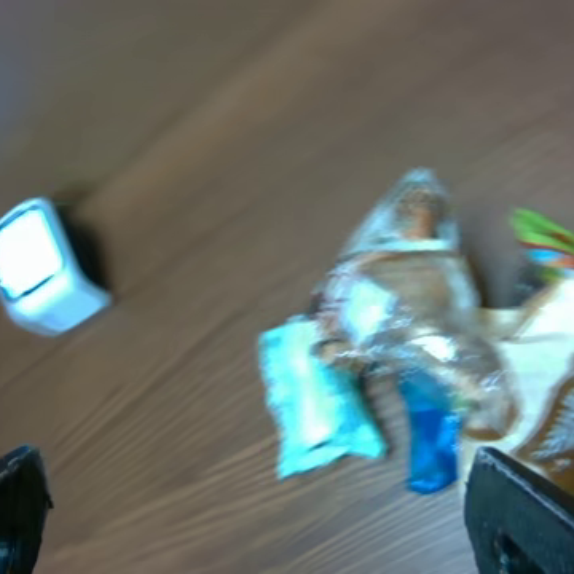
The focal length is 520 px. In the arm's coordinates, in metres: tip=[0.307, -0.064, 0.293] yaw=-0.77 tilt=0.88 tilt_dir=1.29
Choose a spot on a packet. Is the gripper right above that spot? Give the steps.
Packet: at (313, 397)
Where the gripper would land: (480, 463)
Offset right in the picture ≈ -0.103 m
Offset up in the picture ≈ 0.045 m
Picture right, in the arm's axes = (cos(yaw), sin(yaw)) = (cos(-0.77), sin(-0.77)) = (0.718, -0.696)
Picture up, in the arm's axes = (-sin(yaw), cos(yaw)) = (0.696, 0.718)
Move = offset right · picture right + offset up · picture up = -0.103 · (0.718, -0.696) + 0.045 · (0.696, 0.718) = (-0.043, 0.104) m
New position = tip + move = (0.307, -0.064) + (-0.043, 0.104) = (0.264, 0.040) m
Distance to move = √((-0.043)² + 0.104²) = 0.113 m
Lined up (within 0.02 m)? 0.113 ≥ 0.02, so no
